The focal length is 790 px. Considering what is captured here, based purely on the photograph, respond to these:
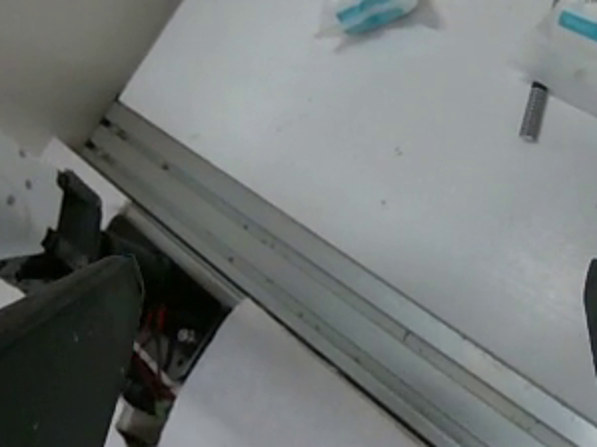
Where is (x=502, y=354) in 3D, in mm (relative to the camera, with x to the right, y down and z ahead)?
(120, 77, 457)

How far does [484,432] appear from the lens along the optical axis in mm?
450

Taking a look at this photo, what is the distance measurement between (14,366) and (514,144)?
43.9cm

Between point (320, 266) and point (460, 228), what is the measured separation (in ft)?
0.384

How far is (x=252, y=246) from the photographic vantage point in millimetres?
636

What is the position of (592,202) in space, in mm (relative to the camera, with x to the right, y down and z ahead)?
(175, -12, 451)

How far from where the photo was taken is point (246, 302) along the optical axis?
59.8 cm

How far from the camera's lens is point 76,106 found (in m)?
0.882

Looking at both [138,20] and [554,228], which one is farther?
[138,20]

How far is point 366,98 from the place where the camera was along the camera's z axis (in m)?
0.608

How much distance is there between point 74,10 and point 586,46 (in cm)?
57.1

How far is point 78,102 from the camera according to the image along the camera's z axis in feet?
2.896

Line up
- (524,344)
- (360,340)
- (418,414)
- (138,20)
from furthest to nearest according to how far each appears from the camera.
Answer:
(138,20) → (360,340) → (418,414) → (524,344)

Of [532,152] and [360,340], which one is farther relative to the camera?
[360,340]

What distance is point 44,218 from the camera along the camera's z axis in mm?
546

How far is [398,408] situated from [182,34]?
1.610 ft

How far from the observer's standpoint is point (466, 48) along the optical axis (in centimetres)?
56.0

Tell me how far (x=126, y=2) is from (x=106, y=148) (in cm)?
16.5

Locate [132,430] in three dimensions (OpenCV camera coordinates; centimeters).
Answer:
(-12.7, 16.0, 63.6)

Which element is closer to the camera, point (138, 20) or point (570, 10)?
point (570, 10)

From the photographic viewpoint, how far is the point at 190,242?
68.8 cm

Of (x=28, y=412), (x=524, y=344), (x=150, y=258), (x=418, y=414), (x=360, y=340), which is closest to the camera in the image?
(x=28, y=412)

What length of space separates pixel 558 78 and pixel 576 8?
0.045m
